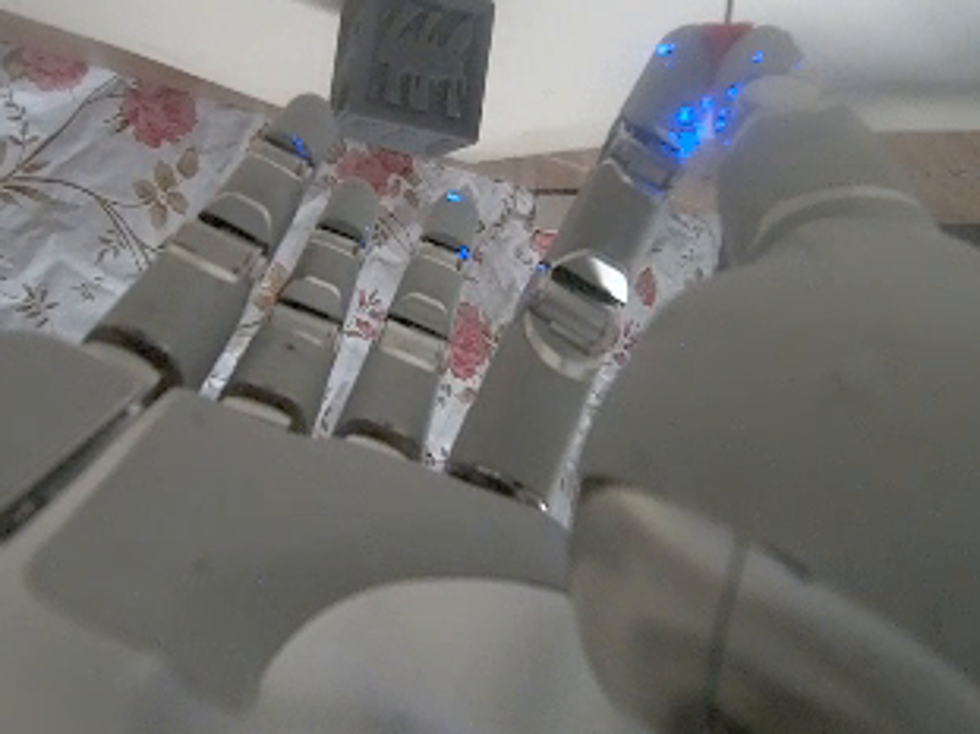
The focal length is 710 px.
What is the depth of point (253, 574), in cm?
5.7
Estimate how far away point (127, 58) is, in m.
0.511
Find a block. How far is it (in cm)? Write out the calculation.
Pixel: (411, 26)
Edges: (339, 53), (482, 72)
Apparent span = √((482 − 339)² + (72 − 53)²) = 144 px
True span ≈ 5.8 cm
Distance = focal length × true span ÷ apparent span = 710 × 5.8 ÷ 144 = 28.6 cm
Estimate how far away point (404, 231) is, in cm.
73.4
